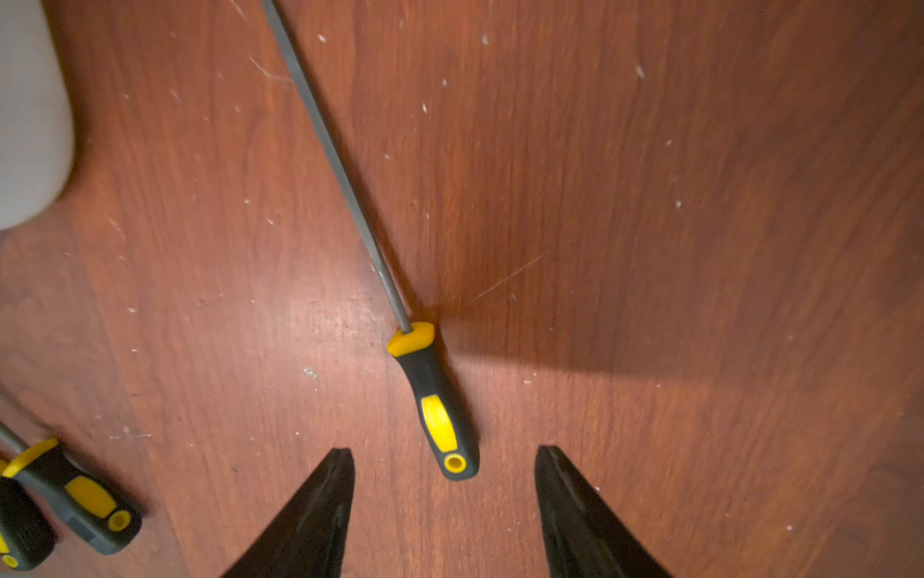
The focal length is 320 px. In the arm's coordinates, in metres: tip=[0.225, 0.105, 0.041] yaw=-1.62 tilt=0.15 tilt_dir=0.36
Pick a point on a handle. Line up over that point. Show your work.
Handle: pixel (434, 395)
Spot straight below the gripper: (455, 415)
Error right in the image ~ -0.007 m
Error up in the image ~ 0.008 m
Image right, in the arm's axes = (cos(yaw), sin(yaw)) = (cos(-1.62), sin(-1.62)) = (-0.049, -0.999)
Image up, in the arm's axes = (-sin(yaw), cos(yaw)) = (0.999, -0.049)
Move = error right * image right + error up * image up = -0.007 * (-0.049, -0.999) + 0.008 * (0.999, -0.049) = (0.008, 0.007) m
Goal = tip + move = (0.225, 0.105) + (0.008, 0.007) = (0.233, 0.112) m
Distance to move = sqrt(0.008**2 + 0.007**2) = 0.011 m
Lined up before the move (within 0.02 m)? 0.011 < 0.02, so yes
